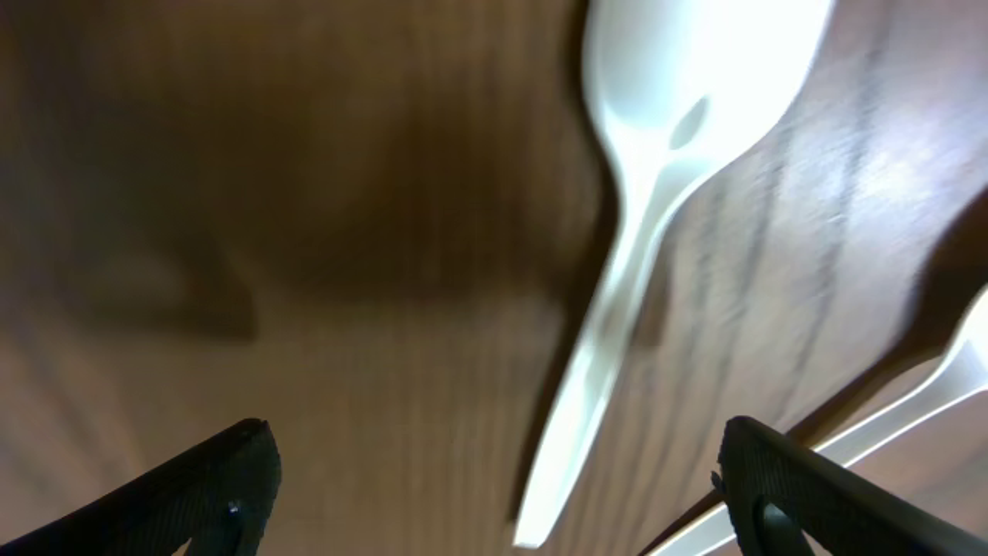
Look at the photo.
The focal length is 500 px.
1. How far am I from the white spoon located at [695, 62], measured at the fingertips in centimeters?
7.9 centimeters
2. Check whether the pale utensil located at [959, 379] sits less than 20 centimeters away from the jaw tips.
yes
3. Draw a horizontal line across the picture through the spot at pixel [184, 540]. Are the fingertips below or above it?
above
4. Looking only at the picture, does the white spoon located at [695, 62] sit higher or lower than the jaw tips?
higher
